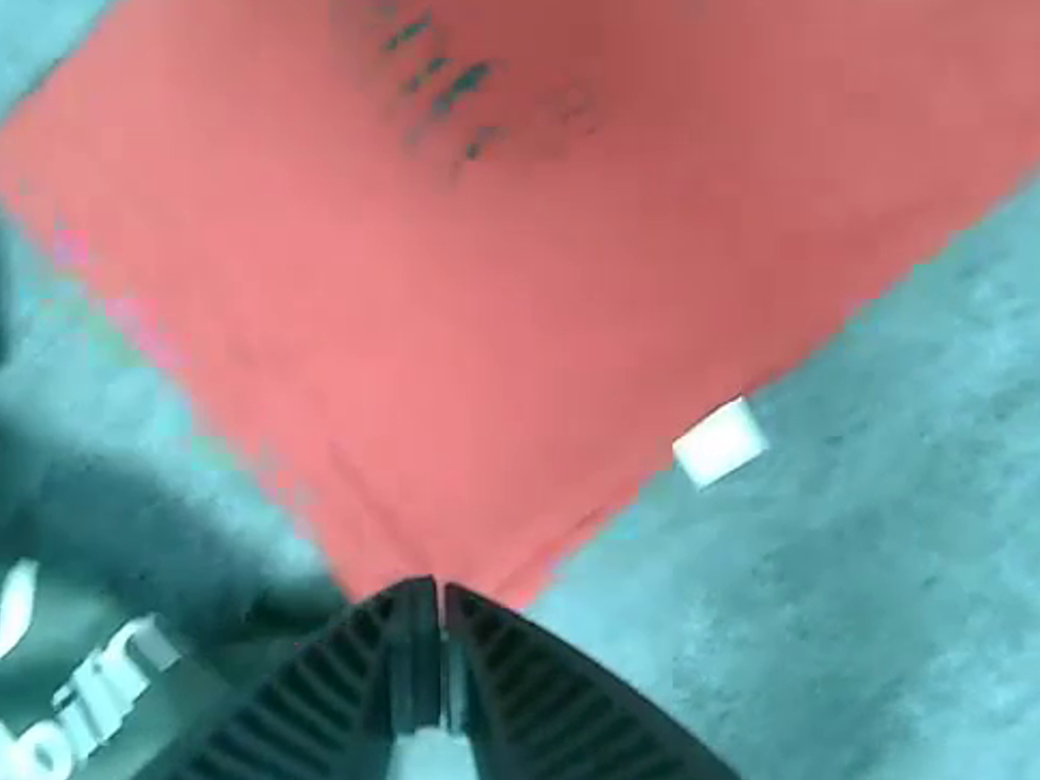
the small white tag length estimate	0.020 meters
the small white tag width, estimated	0.013 meters
the small white tag range from camera	0.216 meters
